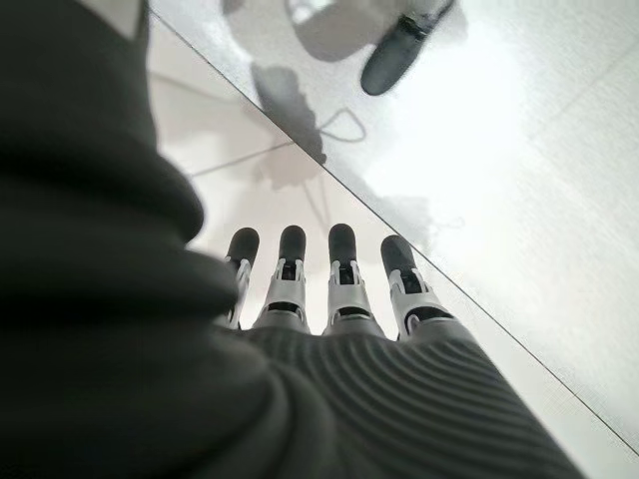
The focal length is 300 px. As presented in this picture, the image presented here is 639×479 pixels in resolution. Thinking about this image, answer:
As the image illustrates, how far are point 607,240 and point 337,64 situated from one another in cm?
56.4

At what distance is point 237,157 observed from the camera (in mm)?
359

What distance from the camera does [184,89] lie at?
1.300 ft

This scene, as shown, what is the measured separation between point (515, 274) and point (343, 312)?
633mm

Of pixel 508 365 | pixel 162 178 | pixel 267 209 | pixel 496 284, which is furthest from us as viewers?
pixel 496 284

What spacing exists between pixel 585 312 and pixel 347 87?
620 mm

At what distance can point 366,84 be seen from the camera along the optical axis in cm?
50.5

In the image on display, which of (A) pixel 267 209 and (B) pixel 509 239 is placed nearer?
(A) pixel 267 209

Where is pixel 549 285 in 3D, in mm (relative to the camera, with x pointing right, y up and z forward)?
(482, -85, 563)

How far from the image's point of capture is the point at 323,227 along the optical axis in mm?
379

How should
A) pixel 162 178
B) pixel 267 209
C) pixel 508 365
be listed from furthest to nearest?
pixel 508 365 > pixel 267 209 > pixel 162 178

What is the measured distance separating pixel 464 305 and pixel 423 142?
0.978 ft

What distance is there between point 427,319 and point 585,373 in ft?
2.608

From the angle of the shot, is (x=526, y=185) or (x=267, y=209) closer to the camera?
(x=267, y=209)

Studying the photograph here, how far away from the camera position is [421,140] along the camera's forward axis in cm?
54.0

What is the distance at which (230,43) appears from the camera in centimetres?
57.5

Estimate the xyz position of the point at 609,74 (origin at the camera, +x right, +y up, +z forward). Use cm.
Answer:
(46.4, 24.7, 42.4)

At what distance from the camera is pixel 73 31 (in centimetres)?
6.5

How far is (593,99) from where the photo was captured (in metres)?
0.441

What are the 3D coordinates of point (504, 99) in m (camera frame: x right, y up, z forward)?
(0.337, 0.229, 0.479)

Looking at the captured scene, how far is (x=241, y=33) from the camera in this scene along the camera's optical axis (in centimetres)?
56.5

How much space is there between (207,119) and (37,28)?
13.49 inches
